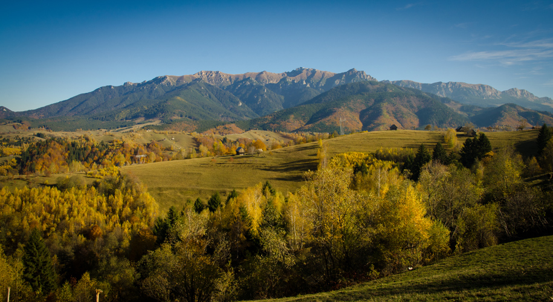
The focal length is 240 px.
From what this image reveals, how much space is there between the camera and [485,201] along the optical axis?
42625mm

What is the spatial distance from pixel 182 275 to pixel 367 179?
50.1 metres

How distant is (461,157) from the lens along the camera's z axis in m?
78.1

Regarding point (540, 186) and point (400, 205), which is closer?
point (400, 205)

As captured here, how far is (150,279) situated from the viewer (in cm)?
2798

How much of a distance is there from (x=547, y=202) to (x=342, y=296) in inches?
1361

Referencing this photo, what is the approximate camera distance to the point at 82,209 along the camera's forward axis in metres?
64.1

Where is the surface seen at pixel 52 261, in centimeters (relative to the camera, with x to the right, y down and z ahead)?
(-4097, 2026, 4328)

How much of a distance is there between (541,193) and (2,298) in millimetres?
74391

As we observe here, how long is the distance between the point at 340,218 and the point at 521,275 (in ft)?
38.3

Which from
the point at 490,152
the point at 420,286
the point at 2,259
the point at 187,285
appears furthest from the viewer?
the point at 490,152

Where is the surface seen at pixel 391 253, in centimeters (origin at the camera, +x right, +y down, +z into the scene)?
(1188, 1054, 2438)

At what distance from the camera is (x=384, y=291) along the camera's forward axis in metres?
16.2

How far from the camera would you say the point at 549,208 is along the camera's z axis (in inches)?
1222

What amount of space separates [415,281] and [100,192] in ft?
282

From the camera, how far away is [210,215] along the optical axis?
53.4m

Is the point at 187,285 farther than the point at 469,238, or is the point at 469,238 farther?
the point at 469,238

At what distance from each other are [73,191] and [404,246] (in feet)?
288

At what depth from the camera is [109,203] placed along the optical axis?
6962cm

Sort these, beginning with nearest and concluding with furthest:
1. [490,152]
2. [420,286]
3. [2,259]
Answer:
[420,286], [2,259], [490,152]

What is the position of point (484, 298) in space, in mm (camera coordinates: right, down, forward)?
(10882, 7735, 12398)

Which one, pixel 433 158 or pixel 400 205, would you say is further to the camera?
pixel 433 158

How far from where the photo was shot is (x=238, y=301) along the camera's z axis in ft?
72.1
